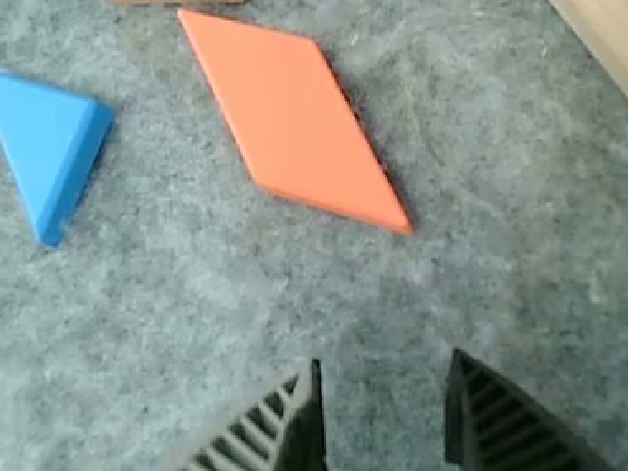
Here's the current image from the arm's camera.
The z-distance from the camera to the point at (392, 225) is 159mm.
In this image, the depth of the point at (595, 387) is roughly 147mm.
The actual distance between the point at (595, 387) and the point at (194, 202) is close to 95mm.
